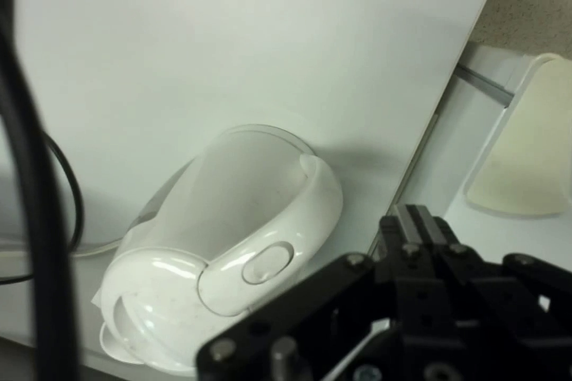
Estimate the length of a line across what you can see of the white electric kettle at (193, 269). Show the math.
Actual size ≈ 23.1 cm
Edge pixels: (108, 354), (311, 152)
Size in the image = √((311 − 108)² + (354 − 152)²) = 286 px
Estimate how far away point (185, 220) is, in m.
0.255
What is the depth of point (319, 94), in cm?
41.4
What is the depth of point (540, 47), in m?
1.005
